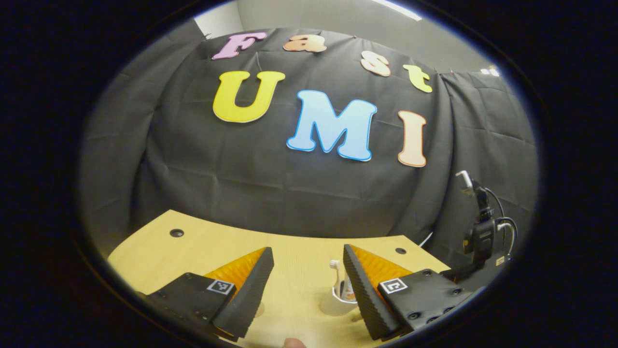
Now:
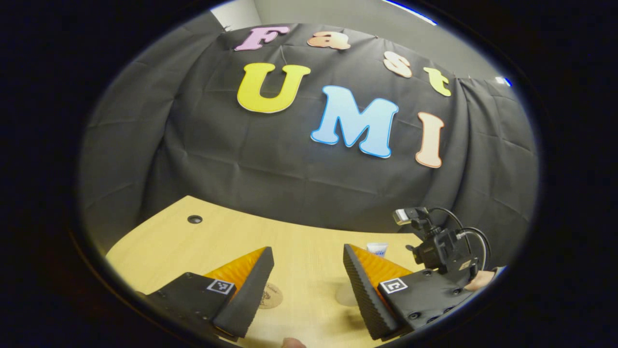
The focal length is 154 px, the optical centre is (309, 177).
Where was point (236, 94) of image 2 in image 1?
[212, 105]
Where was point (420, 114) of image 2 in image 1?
[400, 113]
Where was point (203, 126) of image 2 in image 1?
[181, 139]
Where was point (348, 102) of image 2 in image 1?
[324, 105]
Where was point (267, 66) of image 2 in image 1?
[242, 74]
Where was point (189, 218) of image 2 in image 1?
[171, 232]
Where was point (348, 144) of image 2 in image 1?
[326, 149]
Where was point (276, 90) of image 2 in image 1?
[251, 98]
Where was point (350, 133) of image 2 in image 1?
[328, 138]
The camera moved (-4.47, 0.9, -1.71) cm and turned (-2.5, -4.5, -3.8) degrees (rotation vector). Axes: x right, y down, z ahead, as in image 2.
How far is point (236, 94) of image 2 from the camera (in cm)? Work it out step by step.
Match in image 1: (212, 105)
Lens distortion: too large to triangulate
Depth ≈ 66.9 cm
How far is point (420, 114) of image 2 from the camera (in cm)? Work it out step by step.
Match in image 1: (400, 113)
Lens distortion: too large to triangulate
Depth ≈ 64.8 cm
